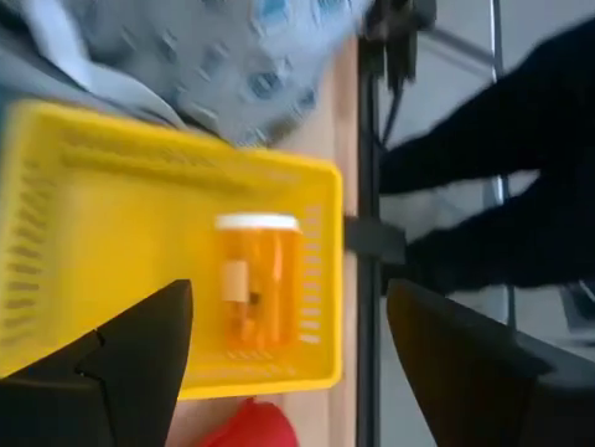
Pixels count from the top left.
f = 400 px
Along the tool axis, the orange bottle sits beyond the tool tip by 3.6 in.
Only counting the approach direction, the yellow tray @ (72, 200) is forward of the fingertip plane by 3.9 in.
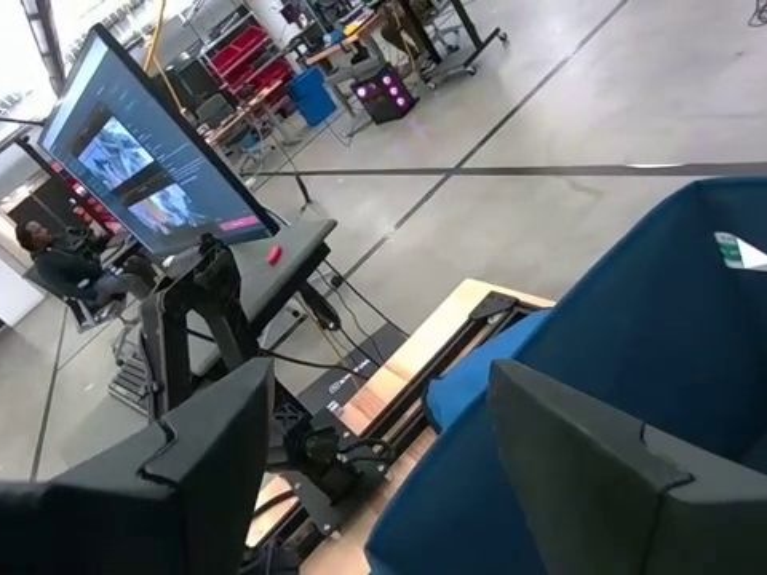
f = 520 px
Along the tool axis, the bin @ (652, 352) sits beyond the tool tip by 11.3 in.
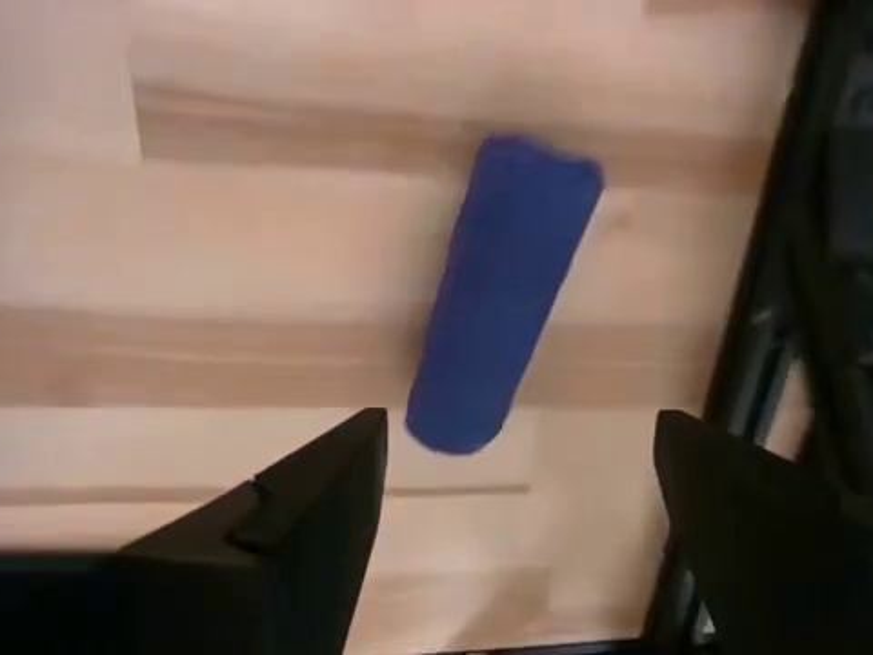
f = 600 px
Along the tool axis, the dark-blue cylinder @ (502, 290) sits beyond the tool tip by 3.2 in.
